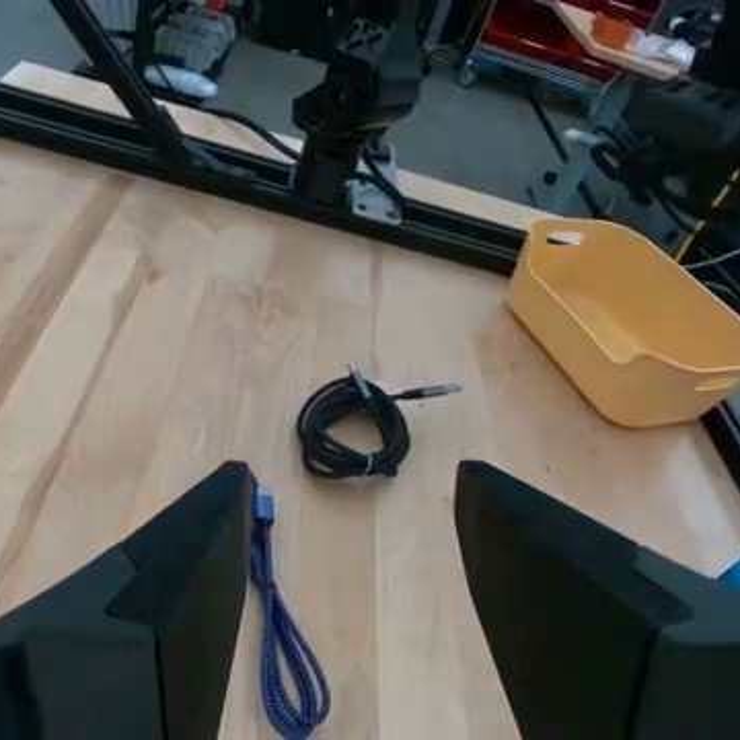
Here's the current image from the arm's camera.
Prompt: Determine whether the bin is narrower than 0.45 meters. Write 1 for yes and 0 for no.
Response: 1

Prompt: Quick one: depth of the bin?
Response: 0.615 meters

